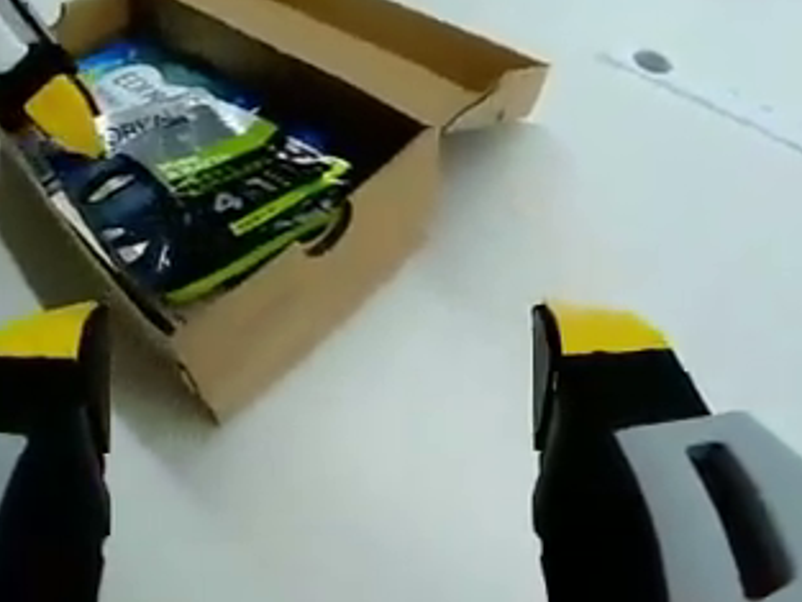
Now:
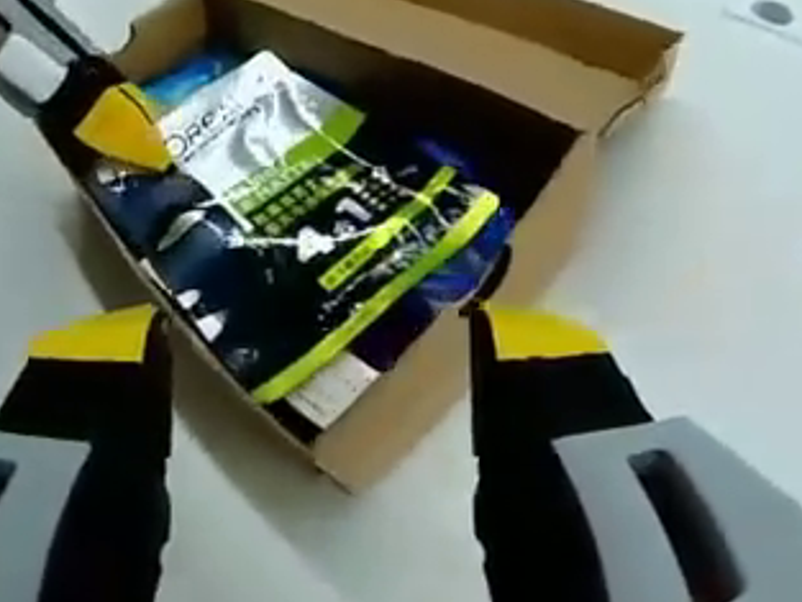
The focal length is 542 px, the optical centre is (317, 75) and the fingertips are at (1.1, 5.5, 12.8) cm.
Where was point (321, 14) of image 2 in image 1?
[230, 15]
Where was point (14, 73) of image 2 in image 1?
out of view
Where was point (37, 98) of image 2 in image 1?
out of view
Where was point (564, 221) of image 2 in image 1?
[410, 211]
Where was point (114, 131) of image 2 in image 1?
[58, 114]
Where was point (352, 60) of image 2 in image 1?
[251, 56]
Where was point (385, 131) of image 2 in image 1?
[269, 116]
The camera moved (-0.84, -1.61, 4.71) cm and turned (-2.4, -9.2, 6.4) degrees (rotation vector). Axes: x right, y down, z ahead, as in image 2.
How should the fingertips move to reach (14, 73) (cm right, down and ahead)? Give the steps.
Same point in image 1: out of view, so can't triangulate
Depth by eye ≈ 21.6 cm
Right of the camera ≈ -13.6 cm
Down from the camera ≈ -0.1 cm
From the fingertips = (right, down, depth) - fingertips = (-13.6, -0.1, 21.6) - (1.1, 5.5, 12.8) = (-14.7, -5.6, 8.8) cm
If I closed now, would that point be between the fingertips? no
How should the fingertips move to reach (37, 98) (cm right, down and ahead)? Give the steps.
Same point in image 1: out of view, so can't triangulate
Depth by eye ≈ 22.1 cm
Right of the camera ≈ -12.7 cm
Down from the camera ≈ 1.1 cm
From the fingertips = (right, down, depth) - fingertips = (-12.7, 1.1, 22.1) - (1.1, 5.5, 12.8) = (-13.8, -4.4, 9.3) cm
If I closed now, would that point be between the fingertips? no
